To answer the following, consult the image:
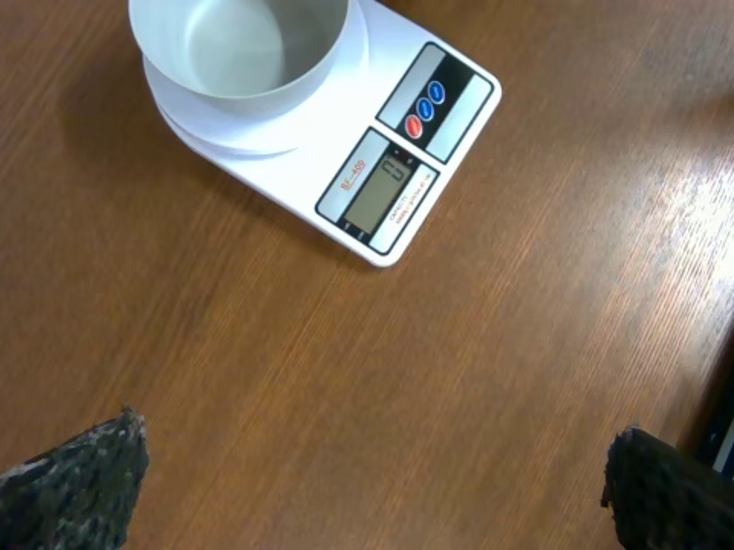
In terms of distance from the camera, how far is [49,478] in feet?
0.231

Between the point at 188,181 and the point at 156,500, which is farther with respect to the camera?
the point at 188,181

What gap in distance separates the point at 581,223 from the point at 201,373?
0.272m

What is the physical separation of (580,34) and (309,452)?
35.0 centimetres

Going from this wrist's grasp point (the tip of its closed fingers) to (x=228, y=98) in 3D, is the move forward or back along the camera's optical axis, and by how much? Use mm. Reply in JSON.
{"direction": "forward", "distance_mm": 165}

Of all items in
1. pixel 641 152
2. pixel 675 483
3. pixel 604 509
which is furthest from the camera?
pixel 641 152

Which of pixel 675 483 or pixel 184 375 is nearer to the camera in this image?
pixel 675 483

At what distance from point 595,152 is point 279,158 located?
21.8cm

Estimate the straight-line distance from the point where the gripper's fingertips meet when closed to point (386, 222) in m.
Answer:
0.234

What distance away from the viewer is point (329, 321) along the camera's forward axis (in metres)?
0.327

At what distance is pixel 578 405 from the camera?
12.40 inches

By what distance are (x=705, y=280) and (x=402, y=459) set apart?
23.6cm

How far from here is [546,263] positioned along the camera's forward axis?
0.330m

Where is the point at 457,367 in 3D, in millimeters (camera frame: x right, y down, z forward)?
(59, 60, 320)

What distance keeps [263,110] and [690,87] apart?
0.303 meters

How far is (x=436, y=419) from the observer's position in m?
0.315

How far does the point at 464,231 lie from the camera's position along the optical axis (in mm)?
335

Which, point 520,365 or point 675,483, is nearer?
point 675,483

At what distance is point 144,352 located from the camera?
1.071ft

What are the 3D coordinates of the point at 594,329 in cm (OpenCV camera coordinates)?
(15.0, 3.6, 32.3)

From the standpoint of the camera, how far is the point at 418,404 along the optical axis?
0.317 m

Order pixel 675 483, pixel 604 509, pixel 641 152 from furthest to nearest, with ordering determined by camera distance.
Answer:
pixel 641 152 > pixel 604 509 > pixel 675 483

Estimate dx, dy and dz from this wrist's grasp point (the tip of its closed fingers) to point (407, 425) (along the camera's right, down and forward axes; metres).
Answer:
(0.023, 0.062, 0.220)

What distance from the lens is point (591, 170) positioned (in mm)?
340

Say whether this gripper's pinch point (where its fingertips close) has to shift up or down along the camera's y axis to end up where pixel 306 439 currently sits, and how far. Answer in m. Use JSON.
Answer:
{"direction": "down", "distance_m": 0.070}

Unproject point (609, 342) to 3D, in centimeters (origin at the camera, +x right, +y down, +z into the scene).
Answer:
(16.0, 4.5, 32.1)

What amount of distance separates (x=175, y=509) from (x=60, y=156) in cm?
25.0
